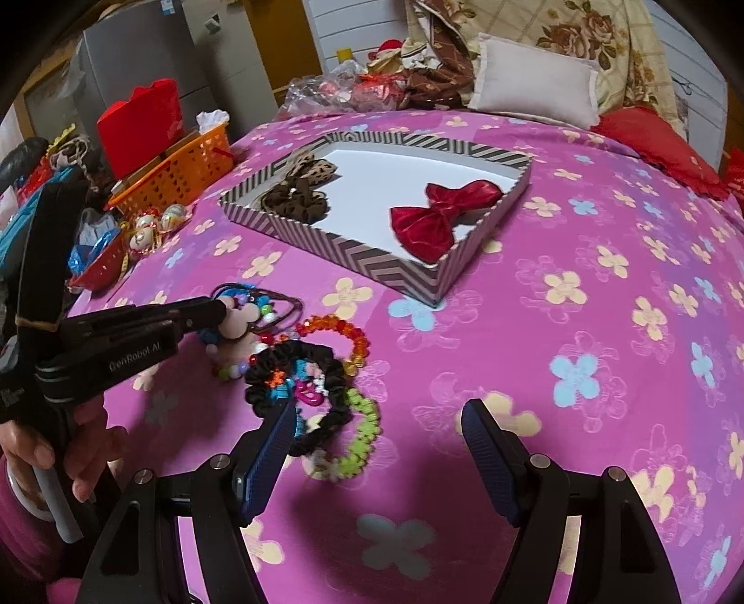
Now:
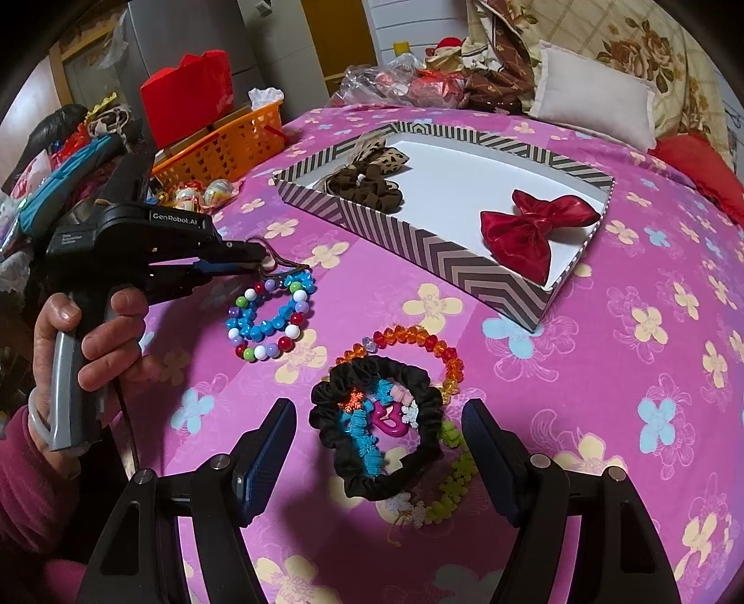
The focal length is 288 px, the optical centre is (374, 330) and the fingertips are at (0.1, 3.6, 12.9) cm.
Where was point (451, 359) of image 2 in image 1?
[358, 338]
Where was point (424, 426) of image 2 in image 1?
[331, 393]
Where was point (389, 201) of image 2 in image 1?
[314, 210]
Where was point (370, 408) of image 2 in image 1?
[292, 384]
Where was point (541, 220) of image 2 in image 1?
[448, 208]
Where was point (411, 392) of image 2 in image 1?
[319, 366]
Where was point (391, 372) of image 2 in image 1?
[303, 352]
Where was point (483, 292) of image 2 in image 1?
[387, 278]
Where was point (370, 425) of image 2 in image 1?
[294, 399]
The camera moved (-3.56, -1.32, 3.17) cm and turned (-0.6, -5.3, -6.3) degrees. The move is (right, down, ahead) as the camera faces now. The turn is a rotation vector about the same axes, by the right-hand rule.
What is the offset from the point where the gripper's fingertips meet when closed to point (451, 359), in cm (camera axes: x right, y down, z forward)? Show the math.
Same point in image 1: (358, 338)
Lens distortion: small
With the camera's turn undone = (358, 338) rotated by (0.6, 5.3, 6.3) degrees = (384, 335)
Parallax in x = 384 - 451 = -67 px
Pixels from centre = 384 - 374 = 10 px
Depth = (focal length * move right - pixels from centre * move ahead) / parallax = (288 * (-3.56) - 10 * 3.17) / (-67) = (-1025.28 - 31.7) / (-67) = -1056.98 / (-67) = 15.8 cm
Right of the camera ≈ 4.4 cm
Down from the camera ≈ 1.7 cm
Offset = (right, down, depth) - fingertips = (4.4, 1.7, 15.8) - (0.1, 3.6, 12.9) = (4.3, -1.9, 2.9) cm
If I closed now, would that point be between the fingertips? no
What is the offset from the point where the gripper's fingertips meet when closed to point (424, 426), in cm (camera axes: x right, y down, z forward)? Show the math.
Same point in image 1: (331, 393)
Lens distortion: small
With the camera's turn undone = (331, 393) rotated by (0.6, 5.3, 6.3) degrees = (352, 386)
Parallax in x = 352 - 424 = -72 px
Pixels from centre = 352 - 374 = -22 px
Depth = (focal length * move right - pixels from centre * move ahead) / parallax = (288 * (-3.56) - (-22) * 3.17) / (-72) = (-1025.28 - (-69.74)) / (-72) = -955.54 / (-72) = 13.3 cm
Right of the camera ≈ 2.5 cm
Down from the camera ≈ 4.7 cm
Offset = (right, down, depth) - fingertips = (2.5, 4.7, 13.3) - (0.1, 3.6, 12.9) = (2.4, 1.1, 0.4) cm
If I closed now, would that point be between the fingertips? maybe
